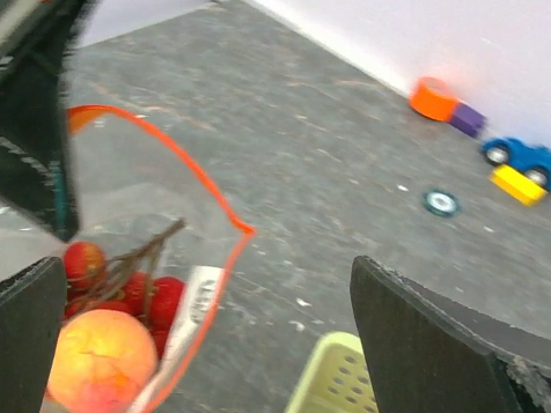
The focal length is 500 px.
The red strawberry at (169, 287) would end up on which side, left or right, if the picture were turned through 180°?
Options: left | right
right
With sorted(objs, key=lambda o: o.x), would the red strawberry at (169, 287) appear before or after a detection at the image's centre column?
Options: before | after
before
